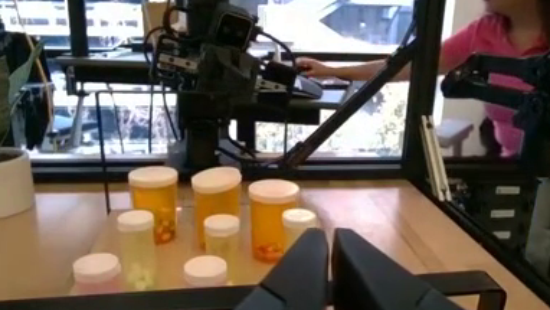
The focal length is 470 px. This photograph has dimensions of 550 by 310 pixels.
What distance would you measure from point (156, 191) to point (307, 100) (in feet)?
2.506

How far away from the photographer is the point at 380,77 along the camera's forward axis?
0.748m

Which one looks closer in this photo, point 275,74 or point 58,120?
point 275,74

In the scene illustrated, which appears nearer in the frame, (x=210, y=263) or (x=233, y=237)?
(x=210, y=263)

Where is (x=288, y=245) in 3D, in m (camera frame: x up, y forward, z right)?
(-0.075, 0.383, 0.011)

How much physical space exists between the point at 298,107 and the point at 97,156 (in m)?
0.490

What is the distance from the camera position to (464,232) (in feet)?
1.942

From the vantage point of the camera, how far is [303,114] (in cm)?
113.4

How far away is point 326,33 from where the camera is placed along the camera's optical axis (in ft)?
10.814

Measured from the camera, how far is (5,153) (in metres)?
0.645

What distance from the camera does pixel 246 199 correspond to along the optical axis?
57.2 centimetres

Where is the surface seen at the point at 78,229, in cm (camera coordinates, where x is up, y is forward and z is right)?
(-9.1, 56.9, -23.9)

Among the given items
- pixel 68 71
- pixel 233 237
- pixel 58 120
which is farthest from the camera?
pixel 58 120

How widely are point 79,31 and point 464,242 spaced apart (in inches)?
43.86

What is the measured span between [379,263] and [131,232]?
0.993 ft

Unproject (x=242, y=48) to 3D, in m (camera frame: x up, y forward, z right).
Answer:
(0.140, 0.621, -0.042)

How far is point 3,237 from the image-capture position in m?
0.548

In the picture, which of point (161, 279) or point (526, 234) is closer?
point (161, 279)

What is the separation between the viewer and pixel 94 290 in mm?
282

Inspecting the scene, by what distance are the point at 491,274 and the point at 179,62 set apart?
17.00 inches

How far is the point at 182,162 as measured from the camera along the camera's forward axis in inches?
30.57

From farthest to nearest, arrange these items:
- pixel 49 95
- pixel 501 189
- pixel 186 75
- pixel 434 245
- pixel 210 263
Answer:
pixel 49 95, pixel 501 189, pixel 186 75, pixel 434 245, pixel 210 263

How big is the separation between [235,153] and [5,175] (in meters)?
0.345
